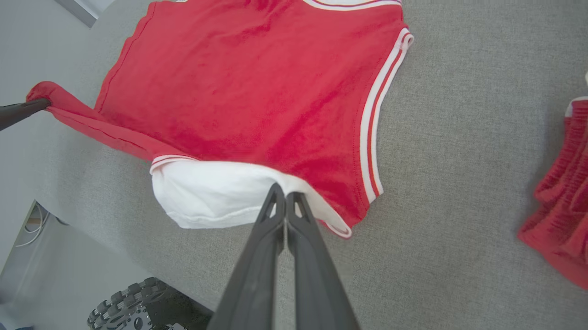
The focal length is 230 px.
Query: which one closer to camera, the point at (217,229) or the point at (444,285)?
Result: point at (444,285)
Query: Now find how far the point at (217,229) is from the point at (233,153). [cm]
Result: 8.1
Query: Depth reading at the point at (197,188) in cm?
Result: 14.1
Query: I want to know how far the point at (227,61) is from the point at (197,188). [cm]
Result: 19.7
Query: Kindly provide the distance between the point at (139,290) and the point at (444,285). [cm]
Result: 55.2
